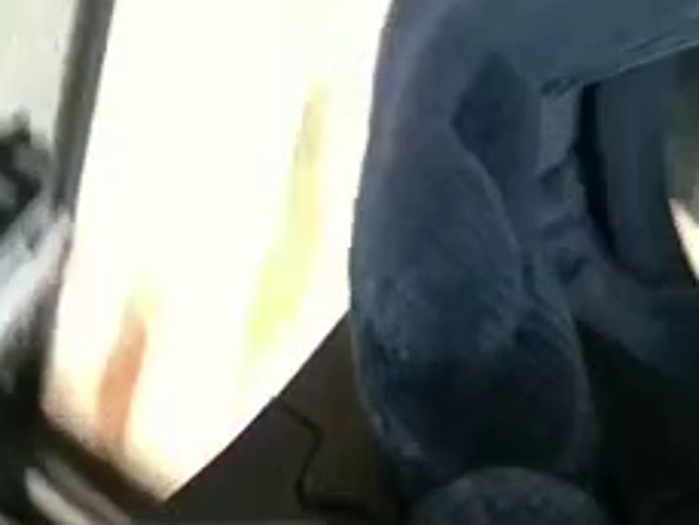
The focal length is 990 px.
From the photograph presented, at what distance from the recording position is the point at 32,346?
48.1 cm

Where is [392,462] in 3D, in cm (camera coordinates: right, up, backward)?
(0.3, -1.3, -6.9)

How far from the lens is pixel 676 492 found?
0.064 metres

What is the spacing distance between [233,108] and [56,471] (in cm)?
20.8

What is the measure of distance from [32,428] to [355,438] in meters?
0.448

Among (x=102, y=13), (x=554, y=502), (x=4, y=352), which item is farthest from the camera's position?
(x=4, y=352)

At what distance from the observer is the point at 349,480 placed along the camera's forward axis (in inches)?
2.60

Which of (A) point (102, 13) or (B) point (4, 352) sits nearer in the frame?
(A) point (102, 13)

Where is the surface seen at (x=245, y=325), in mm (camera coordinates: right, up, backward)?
(-42, -24, -411)

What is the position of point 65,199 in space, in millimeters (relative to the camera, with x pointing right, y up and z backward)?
(-127, 29, -447)

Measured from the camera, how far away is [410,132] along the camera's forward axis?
0.083m

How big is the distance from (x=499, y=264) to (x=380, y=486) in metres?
0.022

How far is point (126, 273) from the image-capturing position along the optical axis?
1.442 ft

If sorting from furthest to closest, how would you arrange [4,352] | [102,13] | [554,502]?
[4,352] → [102,13] → [554,502]

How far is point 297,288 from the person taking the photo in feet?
1.289

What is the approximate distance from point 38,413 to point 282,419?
44.5 centimetres

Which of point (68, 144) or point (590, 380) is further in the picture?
point (68, 144)

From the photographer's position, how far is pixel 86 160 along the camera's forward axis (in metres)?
0.434

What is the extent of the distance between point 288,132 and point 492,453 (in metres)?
0.307

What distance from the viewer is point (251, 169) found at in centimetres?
38.8

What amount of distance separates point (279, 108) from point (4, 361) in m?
0.198

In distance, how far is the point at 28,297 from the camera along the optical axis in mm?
454
